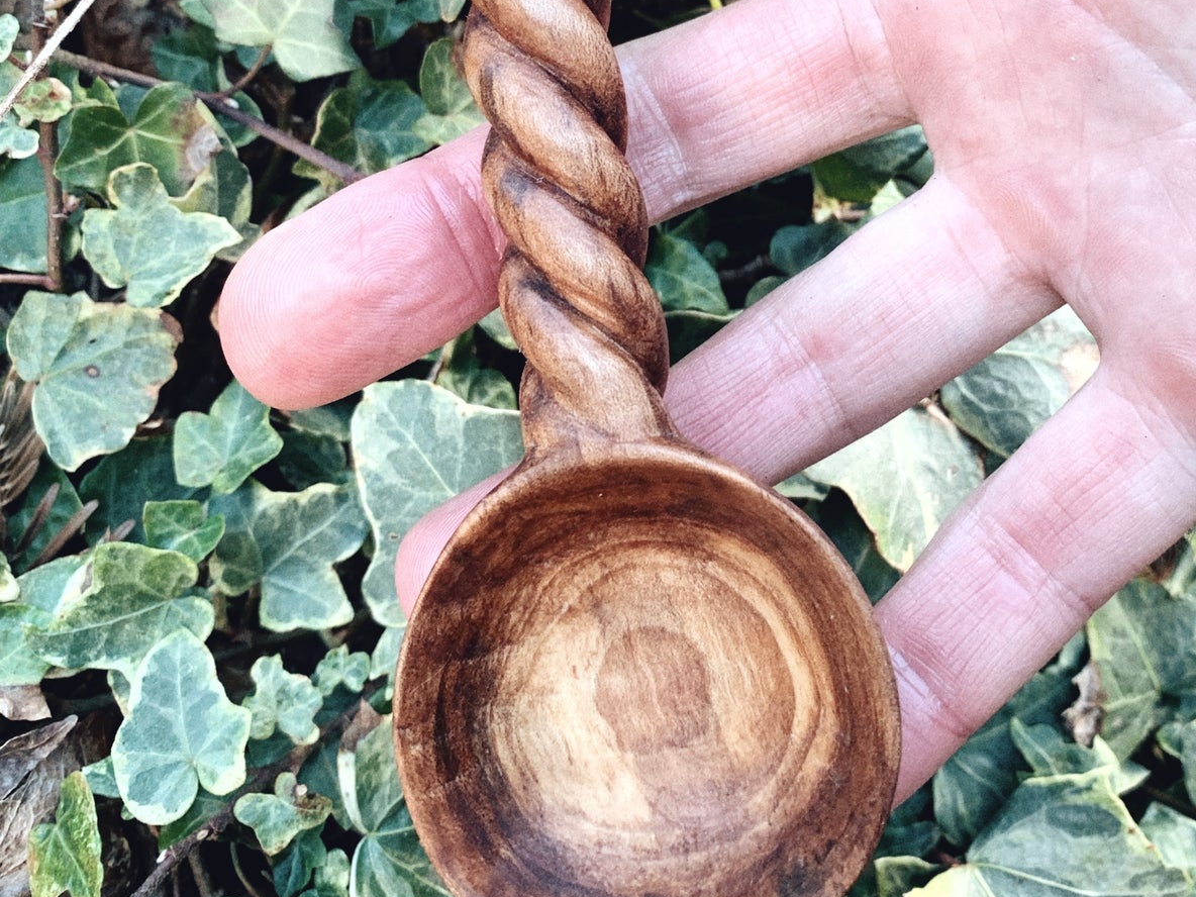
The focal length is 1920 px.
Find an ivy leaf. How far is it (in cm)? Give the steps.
Pixel: (419, 468)
Edges: (371, 612), (452, 394)
Size in pixels = sqrt((452 - 371)^2 + (612 - 394)^2) = 233 px
Actual size ≈ 2.6 cm
Depth = focal length * actual size / size in pixels = 1920 * 2.6 / 233 = 21.4 cm
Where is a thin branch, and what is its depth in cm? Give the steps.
Pixel: (220, 110)
Edges: (65, 52), (361, 172)
Size in pixels = sqrt((361 - 65)^2 + (172 - 52)^2) = 319 px
Actual size ≈ 3.7 cm
Depth = focal length * actual size / size in pixels = 1920 * 3.7 / 319 = 22.3 cm
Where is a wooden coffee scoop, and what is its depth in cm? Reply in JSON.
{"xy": [619, 543], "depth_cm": 20.0}
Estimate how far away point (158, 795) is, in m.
0.195
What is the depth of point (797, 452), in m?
0.216
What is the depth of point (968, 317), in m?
0.220
